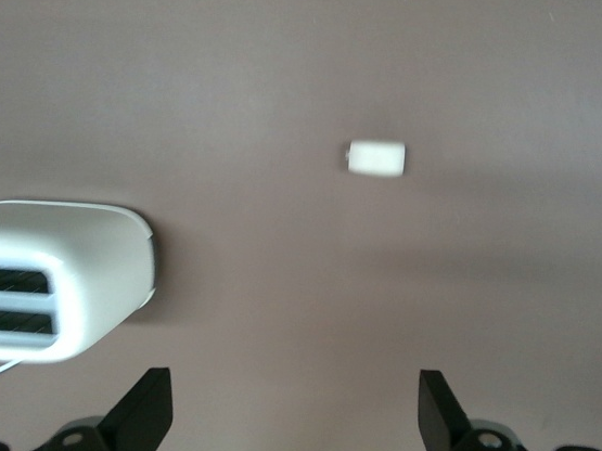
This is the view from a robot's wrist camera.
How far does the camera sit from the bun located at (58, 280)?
Approximately 15.3 in.
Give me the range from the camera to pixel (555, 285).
Approximately 20.1 in.
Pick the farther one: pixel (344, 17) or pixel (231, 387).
Pixel (231, 387).
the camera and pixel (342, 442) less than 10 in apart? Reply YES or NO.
NO.
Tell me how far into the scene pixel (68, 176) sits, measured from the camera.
Approximately 21.0 in.
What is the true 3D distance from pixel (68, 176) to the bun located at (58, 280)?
Approximately 7.7 in.
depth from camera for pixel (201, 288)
Approximately 21.7 in.
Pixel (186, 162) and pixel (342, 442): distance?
Approximately 17.2 in.
